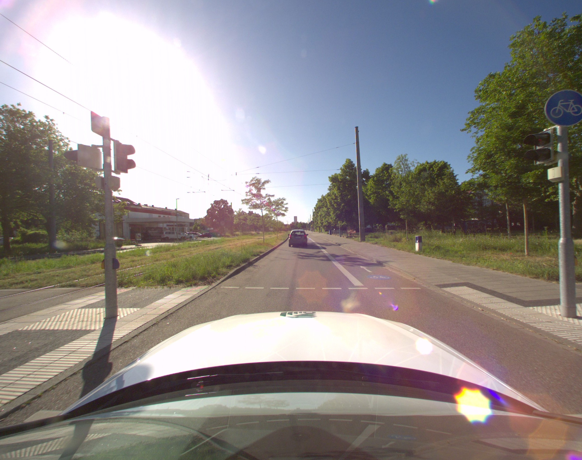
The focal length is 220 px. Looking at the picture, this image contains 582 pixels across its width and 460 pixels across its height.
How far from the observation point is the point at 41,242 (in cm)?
3377

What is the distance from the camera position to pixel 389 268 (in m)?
8.68

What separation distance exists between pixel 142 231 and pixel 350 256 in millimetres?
56435

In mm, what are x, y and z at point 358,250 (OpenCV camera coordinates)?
(4293, 1442, 14712)

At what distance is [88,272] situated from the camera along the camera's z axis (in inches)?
328

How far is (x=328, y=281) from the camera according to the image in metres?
6.53

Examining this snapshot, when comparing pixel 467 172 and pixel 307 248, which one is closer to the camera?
pixel 467 172

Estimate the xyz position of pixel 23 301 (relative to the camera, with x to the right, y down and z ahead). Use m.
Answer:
(-6.30, 1.68, 5.05)

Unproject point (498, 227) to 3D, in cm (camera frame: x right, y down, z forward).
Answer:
(2949, -22, 3158)

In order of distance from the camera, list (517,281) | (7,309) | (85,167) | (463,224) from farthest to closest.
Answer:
(463,224) → (517,281) → (7,309) → (85,167)

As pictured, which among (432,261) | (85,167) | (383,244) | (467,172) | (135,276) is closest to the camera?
(85,167)

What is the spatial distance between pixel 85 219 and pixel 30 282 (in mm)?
24853

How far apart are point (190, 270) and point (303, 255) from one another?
23.5 feet

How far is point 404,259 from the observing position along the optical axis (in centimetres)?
978

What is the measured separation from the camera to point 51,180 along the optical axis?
2116 cm

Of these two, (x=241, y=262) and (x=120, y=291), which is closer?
(x=120, y=291)

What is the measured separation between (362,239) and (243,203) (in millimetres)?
12339

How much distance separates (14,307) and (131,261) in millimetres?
7824

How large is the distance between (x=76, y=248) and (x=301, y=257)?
28.7 meters

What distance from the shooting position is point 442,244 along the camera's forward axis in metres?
12.9

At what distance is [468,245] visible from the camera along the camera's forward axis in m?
11.3

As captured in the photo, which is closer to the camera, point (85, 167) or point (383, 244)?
point (85, 167)

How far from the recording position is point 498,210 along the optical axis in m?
29.4
